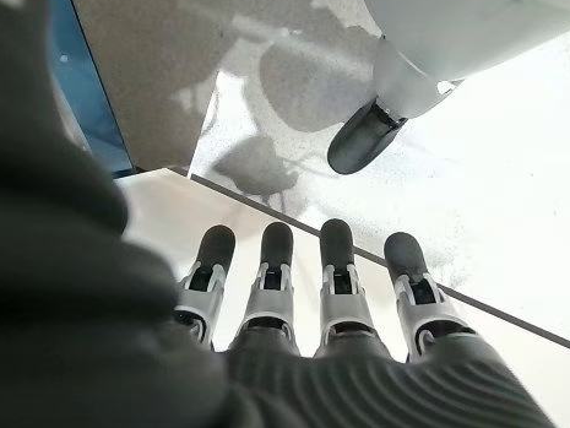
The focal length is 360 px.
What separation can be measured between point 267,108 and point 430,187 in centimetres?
28.3

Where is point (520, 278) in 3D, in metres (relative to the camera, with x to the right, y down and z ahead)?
(0.367, 0.102, 0.571)

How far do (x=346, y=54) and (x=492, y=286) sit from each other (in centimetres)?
42.5

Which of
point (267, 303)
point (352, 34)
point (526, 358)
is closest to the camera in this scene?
point (267, 303)

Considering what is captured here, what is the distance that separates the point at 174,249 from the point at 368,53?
394 millimetres

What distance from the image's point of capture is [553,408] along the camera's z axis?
335mm

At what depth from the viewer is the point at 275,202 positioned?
0.62 meters

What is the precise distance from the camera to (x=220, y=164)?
62.8cm

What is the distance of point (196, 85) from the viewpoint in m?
0.60

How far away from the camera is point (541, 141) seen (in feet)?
1.72

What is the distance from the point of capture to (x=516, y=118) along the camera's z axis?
52.4cm

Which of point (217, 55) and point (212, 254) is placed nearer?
point (212, 254)

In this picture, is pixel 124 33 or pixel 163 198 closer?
pixel 163 198

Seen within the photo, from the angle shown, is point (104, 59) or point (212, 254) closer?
point (212, 254)

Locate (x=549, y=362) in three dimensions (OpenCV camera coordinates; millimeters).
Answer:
(319, 179, 432)

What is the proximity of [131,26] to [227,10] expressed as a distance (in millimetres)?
163

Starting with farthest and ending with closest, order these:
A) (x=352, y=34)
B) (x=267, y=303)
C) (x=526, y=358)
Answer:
(x=352, y=34) > (x=526, y=358) > (x=267, y=303)

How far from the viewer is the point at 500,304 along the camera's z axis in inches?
23.07

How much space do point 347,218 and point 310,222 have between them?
62 mm

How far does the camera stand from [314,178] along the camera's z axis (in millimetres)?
604

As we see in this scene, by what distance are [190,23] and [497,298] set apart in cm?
65.0

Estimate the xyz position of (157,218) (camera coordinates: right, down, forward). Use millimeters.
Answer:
(-145, 5, 411)

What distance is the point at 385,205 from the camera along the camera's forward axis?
0.59 meters
